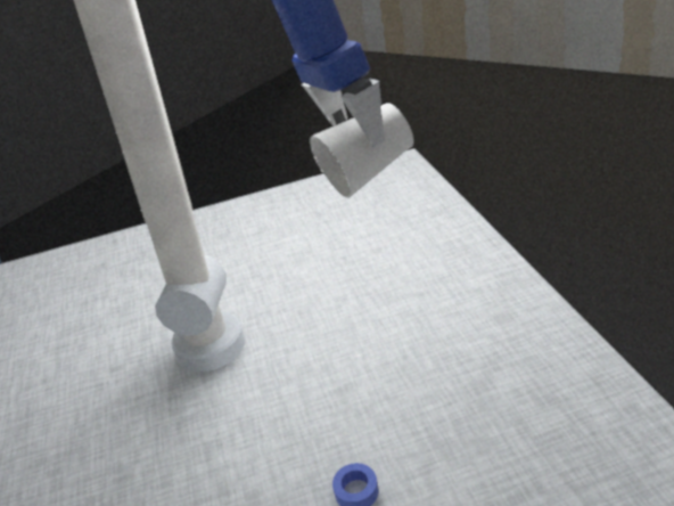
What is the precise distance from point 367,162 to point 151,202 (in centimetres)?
28.8

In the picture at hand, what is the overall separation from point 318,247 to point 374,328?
26.0 cm

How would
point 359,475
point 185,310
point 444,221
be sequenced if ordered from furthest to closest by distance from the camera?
point 444,221 → point 185,310 → point 359,475

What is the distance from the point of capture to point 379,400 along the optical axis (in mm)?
907

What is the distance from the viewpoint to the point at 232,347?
39.60 inches

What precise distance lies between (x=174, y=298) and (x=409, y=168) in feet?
2.217

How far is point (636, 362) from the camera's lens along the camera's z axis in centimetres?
206.0

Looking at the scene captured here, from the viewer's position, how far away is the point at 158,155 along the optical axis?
0.834 meters

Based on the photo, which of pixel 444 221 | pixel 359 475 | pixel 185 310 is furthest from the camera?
pixel 444 221

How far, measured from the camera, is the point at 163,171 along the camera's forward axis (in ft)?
2.777

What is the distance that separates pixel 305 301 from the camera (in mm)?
1112

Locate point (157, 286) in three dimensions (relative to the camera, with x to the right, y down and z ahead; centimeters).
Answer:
(-32.5, 6.1, 121.6)

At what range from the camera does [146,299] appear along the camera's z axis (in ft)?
3.902

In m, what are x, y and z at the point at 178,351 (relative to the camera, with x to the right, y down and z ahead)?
(-0.237, 0.147, 1.004)

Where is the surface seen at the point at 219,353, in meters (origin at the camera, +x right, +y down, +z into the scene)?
(-0.174, 0.149, 0.992)

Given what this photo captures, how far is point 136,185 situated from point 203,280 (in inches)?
6.78

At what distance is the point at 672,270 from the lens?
7.821ft

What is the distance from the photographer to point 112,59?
758 millimetres

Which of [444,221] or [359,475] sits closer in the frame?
[359,475]

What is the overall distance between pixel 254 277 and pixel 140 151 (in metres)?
0.417

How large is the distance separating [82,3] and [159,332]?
552 mm
